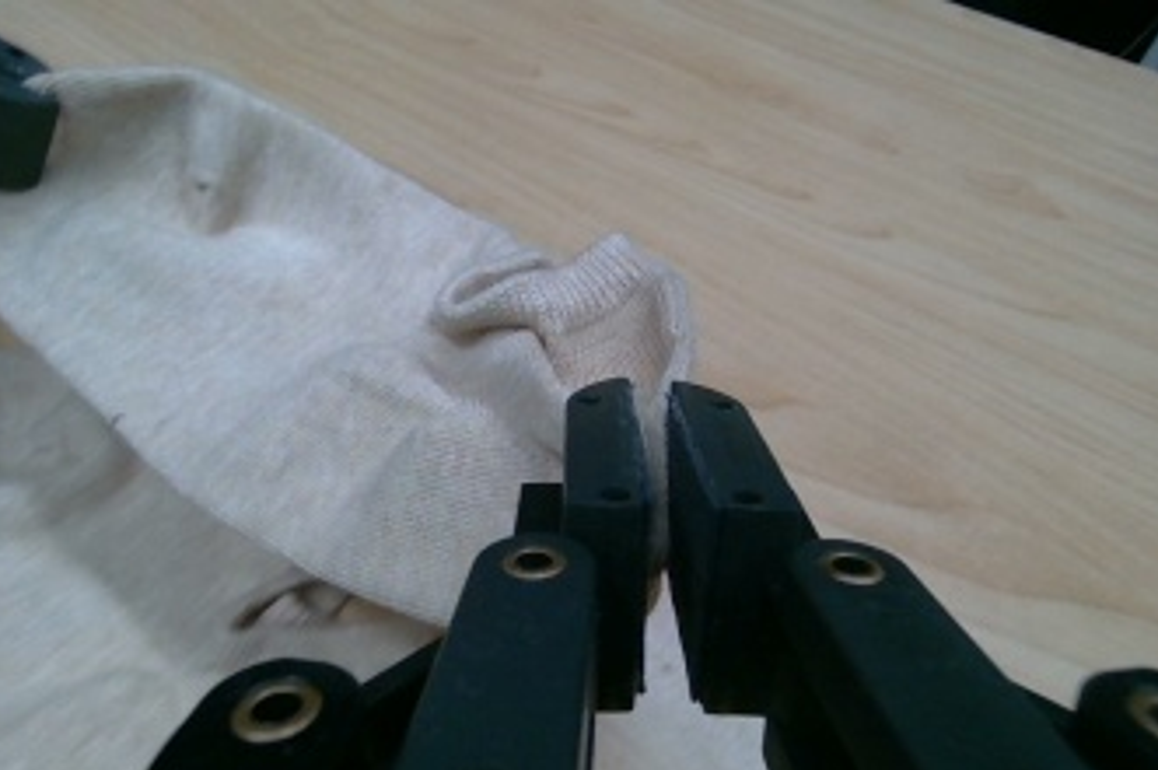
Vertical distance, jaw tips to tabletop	6.8 cm
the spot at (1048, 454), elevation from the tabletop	0.0 cm
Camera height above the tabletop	15.7 cm
